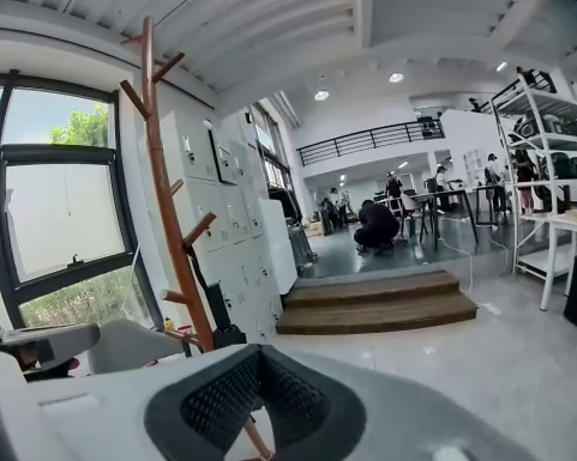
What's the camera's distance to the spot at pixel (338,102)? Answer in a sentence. Looking through the camera, the spot at pixel (338,102) is about 532.5 cm away.
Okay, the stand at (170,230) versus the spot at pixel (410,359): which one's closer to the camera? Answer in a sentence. In this photo, of the stand at (170,230) and the spot at pixel (410,359), the one closer to the camera is the stand at (170,230).
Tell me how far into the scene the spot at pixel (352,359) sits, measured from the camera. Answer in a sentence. From where the picture was taken, the spot at pixel (352,359) is about 109.0 cm away.
